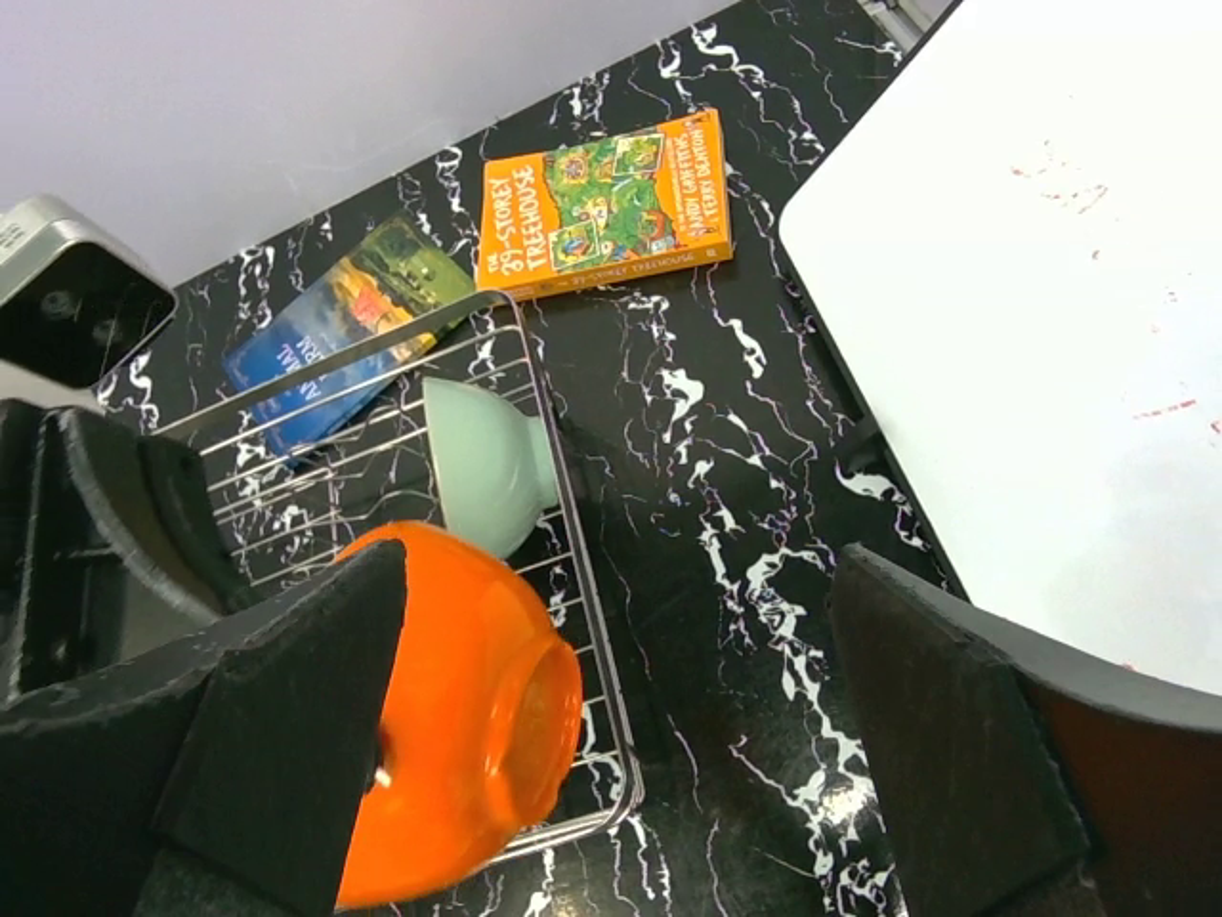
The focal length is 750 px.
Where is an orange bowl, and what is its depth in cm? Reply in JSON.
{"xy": [482, 711], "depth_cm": 20.0}
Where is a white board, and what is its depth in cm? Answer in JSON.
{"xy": [1003, 247], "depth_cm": 37.9}
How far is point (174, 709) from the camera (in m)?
0.075
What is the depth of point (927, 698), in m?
0.102
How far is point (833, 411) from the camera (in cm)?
47.3
